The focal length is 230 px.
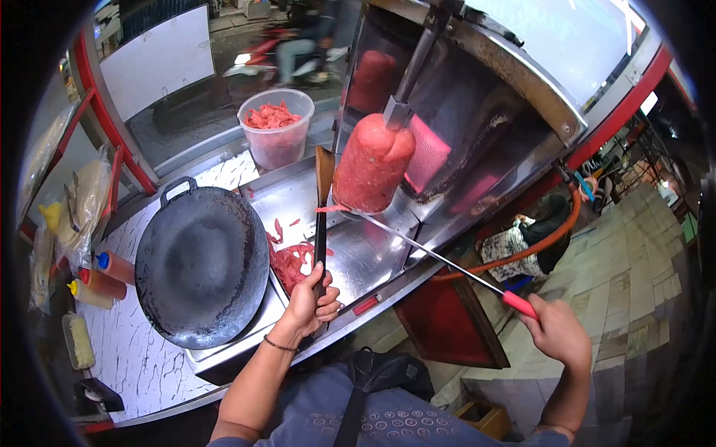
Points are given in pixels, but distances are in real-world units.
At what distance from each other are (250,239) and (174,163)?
0.554 meters

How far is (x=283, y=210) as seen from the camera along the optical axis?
572 millimetres

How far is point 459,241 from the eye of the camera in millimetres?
625

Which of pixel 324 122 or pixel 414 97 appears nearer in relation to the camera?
pixel 414 97

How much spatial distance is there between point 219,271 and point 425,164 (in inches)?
18.94

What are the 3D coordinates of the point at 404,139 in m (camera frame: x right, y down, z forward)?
(0.058, -0.145, 0.334)

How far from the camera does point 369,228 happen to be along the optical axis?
60.2cm

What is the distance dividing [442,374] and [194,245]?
1.782 meters

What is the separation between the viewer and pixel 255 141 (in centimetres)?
54.6

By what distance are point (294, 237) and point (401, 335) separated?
1.207 meters

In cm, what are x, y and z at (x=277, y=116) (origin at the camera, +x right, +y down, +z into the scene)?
(-24.9, -32.2, 54.8)

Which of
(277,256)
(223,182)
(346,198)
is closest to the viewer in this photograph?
(346,198)

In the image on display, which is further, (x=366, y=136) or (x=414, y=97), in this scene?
(x=414, y=97)

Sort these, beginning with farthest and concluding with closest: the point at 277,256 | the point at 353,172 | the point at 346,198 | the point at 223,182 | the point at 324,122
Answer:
1. the point at 324,122
2. the point at 223,182
3. the point at 277,256
4. the point at 346,198
5. the point at 353,172

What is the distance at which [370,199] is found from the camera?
42.7cm

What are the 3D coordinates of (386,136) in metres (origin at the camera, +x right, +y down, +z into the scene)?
(0.031, -0.144, 0.323)

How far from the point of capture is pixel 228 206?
418mm

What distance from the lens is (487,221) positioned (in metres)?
0.576

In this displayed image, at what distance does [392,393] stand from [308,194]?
0.513 m

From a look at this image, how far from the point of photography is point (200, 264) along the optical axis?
0.370m

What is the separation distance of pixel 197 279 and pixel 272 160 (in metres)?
0.406

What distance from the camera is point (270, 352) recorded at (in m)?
0.315

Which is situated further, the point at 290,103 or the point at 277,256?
the point at 290,103
